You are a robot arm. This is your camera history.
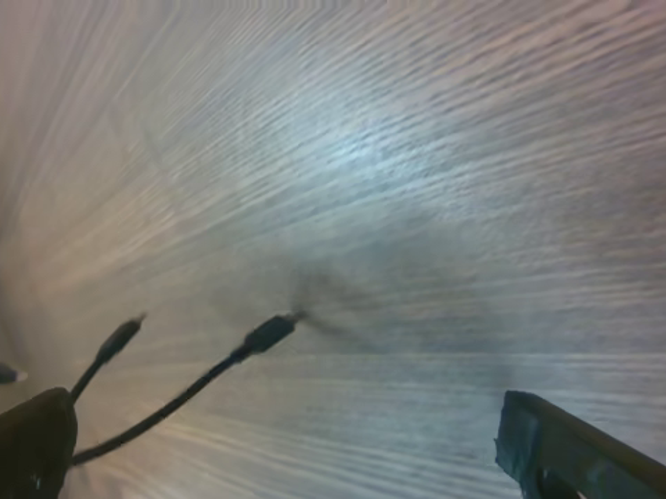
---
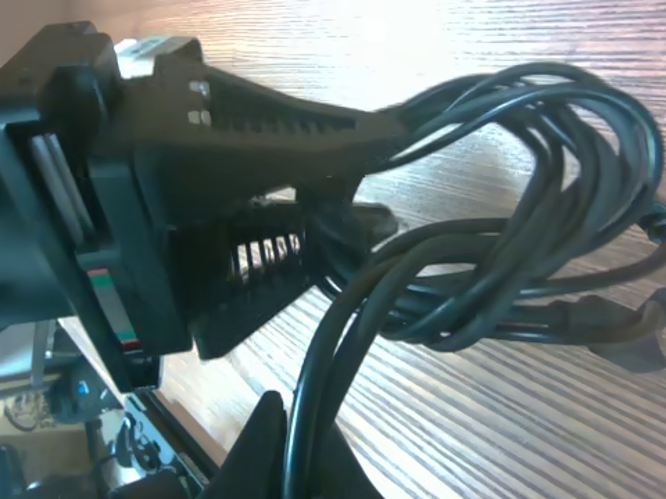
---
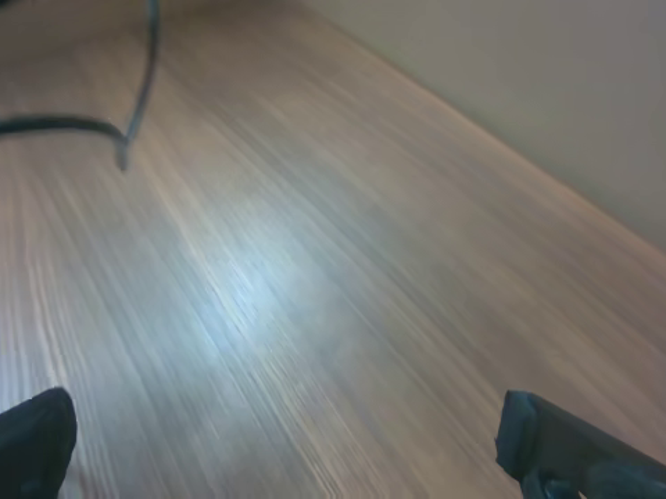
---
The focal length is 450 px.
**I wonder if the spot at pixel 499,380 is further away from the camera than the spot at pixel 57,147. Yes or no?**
No.

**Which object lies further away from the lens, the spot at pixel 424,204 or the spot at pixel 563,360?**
spot at pixel 424,204

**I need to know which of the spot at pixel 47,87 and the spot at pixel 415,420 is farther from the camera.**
spot at pixel 47,87

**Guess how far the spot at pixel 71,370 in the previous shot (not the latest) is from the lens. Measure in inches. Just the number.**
78.2

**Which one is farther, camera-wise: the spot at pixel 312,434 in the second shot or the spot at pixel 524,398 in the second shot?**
spot at pixel 524,398 in the second shot

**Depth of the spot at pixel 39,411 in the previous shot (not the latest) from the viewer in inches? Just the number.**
83.2

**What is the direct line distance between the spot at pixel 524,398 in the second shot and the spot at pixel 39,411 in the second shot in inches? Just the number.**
100.6

